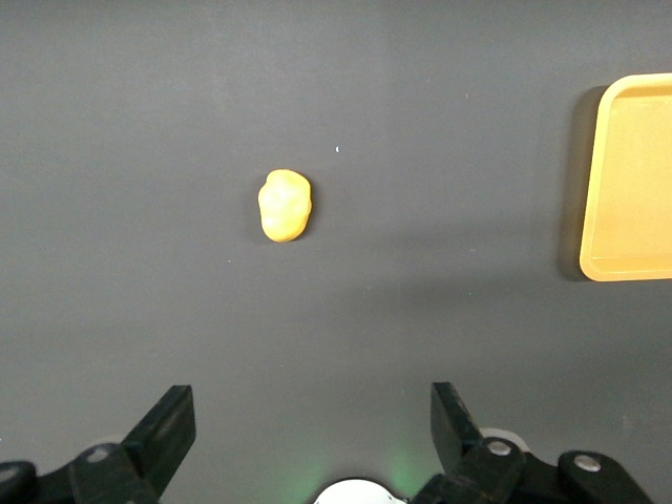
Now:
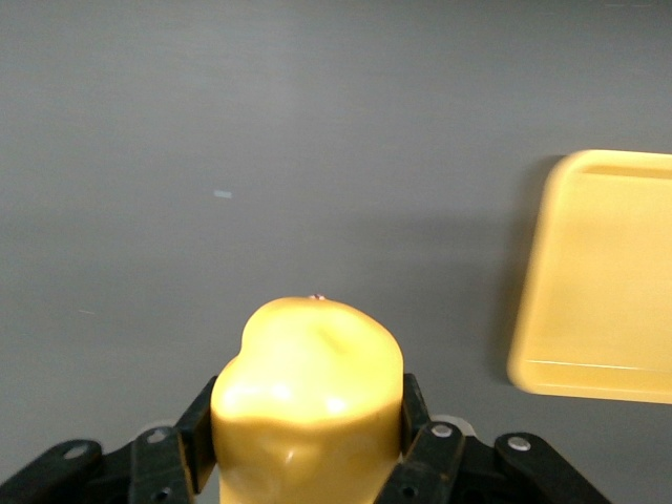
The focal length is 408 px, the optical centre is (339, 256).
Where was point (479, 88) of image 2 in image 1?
[535, 40]
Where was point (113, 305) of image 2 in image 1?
[254, 254]
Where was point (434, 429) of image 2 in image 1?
on the gripper
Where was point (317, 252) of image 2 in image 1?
[417, 188]
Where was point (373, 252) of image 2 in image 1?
[461, 183]
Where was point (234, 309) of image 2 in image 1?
[352, 244]
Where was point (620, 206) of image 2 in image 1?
[656, 119]
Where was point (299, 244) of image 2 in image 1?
[402, 183]
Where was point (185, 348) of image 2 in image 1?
[313, 283]
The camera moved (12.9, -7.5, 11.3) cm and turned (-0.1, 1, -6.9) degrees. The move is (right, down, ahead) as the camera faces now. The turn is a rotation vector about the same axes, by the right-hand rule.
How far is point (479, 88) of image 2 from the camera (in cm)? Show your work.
In image 1: (535, 40)
Lens distortion: small
With the camera's turn undone = (535, 40) rotated by (0.1, -1, 6.9) degrees = (551, 65)
Disparity in x = 551 - 479 = 72 px
Pixels from centre = 551 - 339 = 212 px
Depth = (focal length * move right - pixels from centre * move ahead) / disparity = (408 * 12.9 - 212 * 11.3) / 72 = (5263.2 - 2395.6) / 72 = 2867.6 / 72 = 39.8 cm
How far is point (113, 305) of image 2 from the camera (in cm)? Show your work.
In image 1: (254, 254)
Lens distortion: small
With the camera's turn undone = (254, 254) rotated by (0.1, -1, 6.9) degrees = (247, 243)
Disparity in x = 247 - 113 = 134 px
Pixels from centre = 247 - 339 = -92 px
Depth = (focal length * move right - pixels from centre * move ahead) / disparity = (408 * 12.9 - (-92) * 11.3) / 134 = (5263.2 - (-1039.6)) / 134 = 6302.8 / 134 = 47.0 cm
